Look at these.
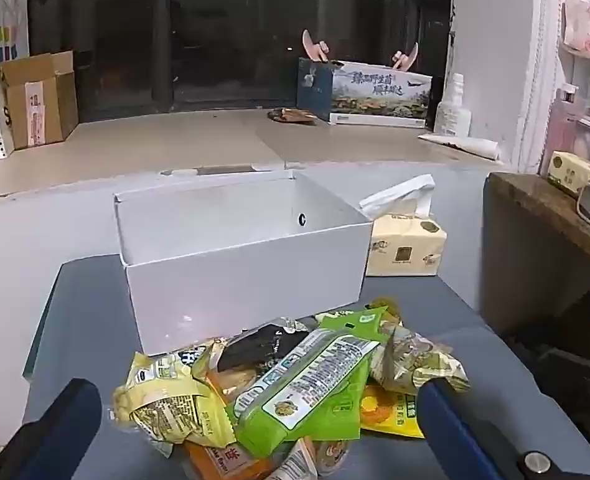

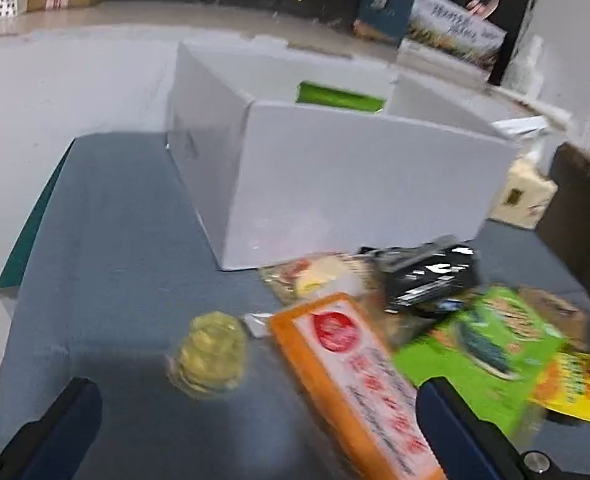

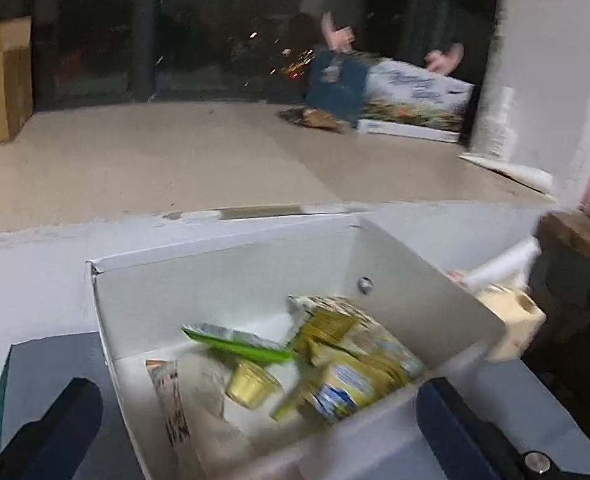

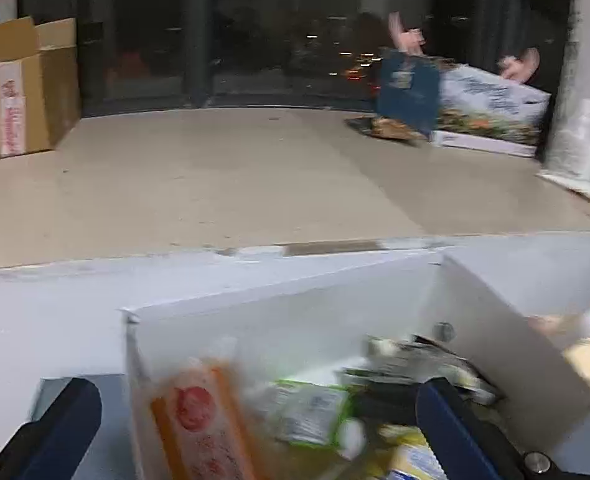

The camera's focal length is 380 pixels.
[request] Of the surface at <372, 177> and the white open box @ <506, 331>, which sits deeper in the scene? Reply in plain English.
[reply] Farther: the surface at <372, 177>
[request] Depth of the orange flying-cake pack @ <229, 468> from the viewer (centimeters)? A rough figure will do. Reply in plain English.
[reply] 17cm.
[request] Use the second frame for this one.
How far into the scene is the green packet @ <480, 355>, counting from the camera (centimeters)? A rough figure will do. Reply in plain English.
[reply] The camera is 20cm from the green packet @ <480, 355>.
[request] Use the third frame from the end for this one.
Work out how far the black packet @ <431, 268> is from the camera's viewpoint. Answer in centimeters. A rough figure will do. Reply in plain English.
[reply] The black packet @ <431, 268> sits about 23cm away.
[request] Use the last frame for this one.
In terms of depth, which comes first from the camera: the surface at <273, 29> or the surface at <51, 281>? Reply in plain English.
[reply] The surface at <51, 281> is closer.
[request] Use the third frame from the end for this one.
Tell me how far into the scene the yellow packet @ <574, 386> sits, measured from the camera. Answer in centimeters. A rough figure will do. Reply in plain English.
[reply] I'd say 22cm.
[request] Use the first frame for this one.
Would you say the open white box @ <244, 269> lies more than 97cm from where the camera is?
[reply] No
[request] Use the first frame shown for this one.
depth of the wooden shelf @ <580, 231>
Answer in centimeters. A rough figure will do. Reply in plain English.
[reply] Around 54cm.
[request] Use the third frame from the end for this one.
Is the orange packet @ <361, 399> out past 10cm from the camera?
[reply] Yes
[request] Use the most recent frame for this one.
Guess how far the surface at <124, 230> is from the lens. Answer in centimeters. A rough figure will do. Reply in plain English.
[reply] Its depth is about 30cm.
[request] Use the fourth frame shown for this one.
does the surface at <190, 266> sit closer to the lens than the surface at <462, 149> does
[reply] Yes
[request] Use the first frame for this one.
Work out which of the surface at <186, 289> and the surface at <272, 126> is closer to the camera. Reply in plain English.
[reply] The surface at <186, 289> sits closer.
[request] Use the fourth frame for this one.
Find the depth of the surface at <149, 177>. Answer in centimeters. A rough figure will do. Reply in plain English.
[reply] Close to 41cm.
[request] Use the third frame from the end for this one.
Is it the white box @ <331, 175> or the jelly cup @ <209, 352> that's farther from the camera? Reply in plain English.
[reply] My answer is the white box.
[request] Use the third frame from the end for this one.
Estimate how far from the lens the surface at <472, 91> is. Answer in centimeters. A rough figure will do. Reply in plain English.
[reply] Maybe 52cm.
